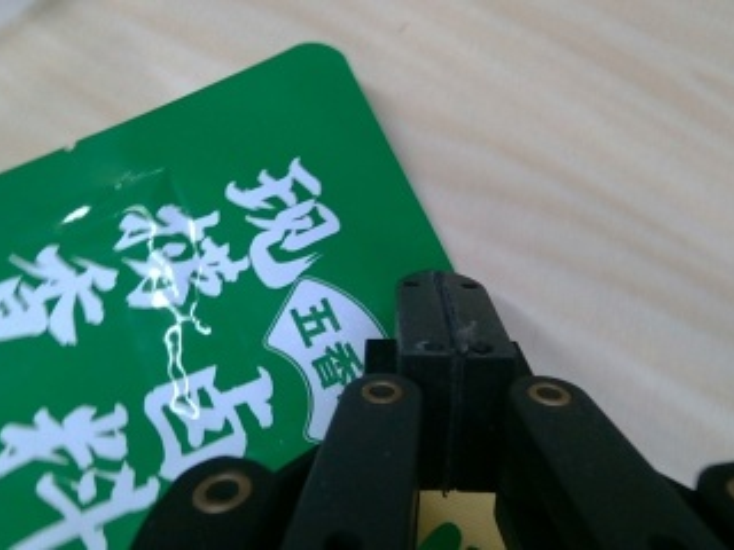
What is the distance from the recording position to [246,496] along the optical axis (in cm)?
5.7

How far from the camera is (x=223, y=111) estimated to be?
12.4 cm

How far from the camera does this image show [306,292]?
0.102 meters

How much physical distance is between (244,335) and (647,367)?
9.1cm

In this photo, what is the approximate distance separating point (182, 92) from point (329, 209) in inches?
2.23

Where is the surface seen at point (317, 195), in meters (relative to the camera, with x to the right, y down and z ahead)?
(-0.011, -0.018, 0.114)

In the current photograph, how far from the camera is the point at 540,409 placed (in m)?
0.066

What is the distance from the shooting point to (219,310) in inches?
3.90

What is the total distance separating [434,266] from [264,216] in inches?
1.53

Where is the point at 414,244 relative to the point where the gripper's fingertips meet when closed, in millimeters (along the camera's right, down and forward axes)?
(-3, -13, -3)

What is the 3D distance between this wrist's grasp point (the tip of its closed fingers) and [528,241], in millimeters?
35

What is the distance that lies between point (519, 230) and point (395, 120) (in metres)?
0.045

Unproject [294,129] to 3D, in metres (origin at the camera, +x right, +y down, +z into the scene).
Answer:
(-0.017, -0.035, 0.122)

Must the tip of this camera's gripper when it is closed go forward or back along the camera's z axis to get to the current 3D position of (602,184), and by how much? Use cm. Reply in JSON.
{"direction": "forward", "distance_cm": 2.0}

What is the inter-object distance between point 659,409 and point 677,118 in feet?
0.280

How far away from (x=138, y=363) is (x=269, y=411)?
27 mm

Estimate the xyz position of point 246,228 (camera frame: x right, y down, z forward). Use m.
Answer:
(-0.026, -0.010, 0.108)

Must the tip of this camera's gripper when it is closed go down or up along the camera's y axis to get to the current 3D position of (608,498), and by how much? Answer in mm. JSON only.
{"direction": "down", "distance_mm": 17}

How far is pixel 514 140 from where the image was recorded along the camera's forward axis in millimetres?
136

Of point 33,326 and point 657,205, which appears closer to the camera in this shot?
point 33,326

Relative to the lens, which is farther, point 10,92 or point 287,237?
point 10,92

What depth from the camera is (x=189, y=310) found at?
0.099 metres

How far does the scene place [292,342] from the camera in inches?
3.81

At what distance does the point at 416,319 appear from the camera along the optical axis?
8.3 cm

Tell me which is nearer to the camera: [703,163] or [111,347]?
[111,347]
